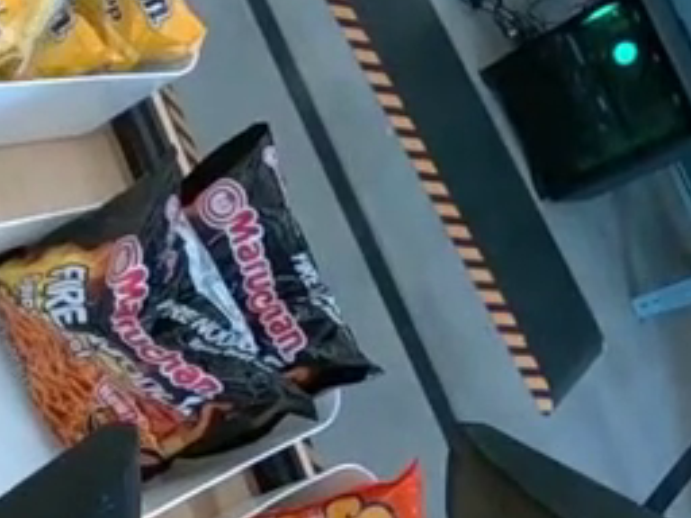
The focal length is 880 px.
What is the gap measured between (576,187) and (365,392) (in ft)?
3.65

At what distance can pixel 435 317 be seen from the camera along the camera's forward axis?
2.08 metres

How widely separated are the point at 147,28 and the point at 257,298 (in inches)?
5.57

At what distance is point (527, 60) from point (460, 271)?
762 mm

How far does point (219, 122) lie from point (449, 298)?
0.72 m

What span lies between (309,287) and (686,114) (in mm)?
2255

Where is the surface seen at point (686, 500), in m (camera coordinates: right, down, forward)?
(0.943, 0.681, 2.570)

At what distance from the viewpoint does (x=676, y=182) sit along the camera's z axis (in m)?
2.84

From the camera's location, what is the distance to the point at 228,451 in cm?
38.7

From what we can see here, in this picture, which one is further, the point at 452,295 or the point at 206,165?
the point at 452,295

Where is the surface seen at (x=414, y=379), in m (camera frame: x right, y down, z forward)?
(0.142, 0.262, 1.936)

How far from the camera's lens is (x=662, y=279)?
9.339ft

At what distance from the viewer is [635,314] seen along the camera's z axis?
9.138 feet

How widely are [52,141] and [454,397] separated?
1651mm

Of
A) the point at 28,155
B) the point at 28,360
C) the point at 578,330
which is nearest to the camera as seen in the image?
the point at 28,360

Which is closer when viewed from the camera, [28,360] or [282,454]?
[28,360]

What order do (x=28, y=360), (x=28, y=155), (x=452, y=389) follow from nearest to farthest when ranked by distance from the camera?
(x=28, y=360) → (x=28, y=155) → (x=452, y=389)

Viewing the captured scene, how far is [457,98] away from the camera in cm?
247.3

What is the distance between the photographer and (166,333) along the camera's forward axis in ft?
1.17

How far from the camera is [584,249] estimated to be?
2694 mm

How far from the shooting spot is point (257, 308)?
393 mm

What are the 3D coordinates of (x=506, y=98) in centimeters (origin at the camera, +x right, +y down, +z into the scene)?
(45.3, -46.3, 267.7)

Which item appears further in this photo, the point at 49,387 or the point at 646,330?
the point at 646,330
